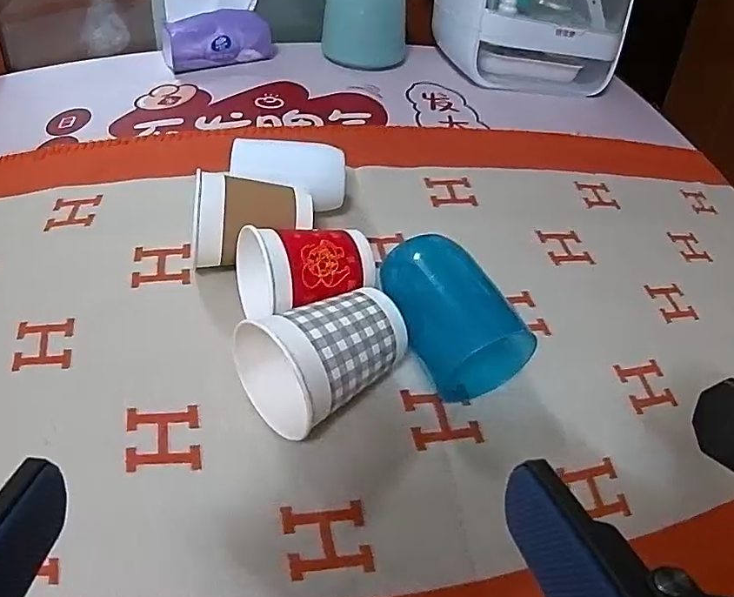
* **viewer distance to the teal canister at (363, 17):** 62 centimetres
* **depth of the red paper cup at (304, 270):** 33 centimetres
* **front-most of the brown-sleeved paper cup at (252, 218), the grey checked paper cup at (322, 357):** The grey checked paper cup
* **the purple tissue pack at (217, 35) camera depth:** 61 centimetres
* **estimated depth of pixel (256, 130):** 54 centimetres
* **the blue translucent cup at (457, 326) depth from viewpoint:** 31 centimetres
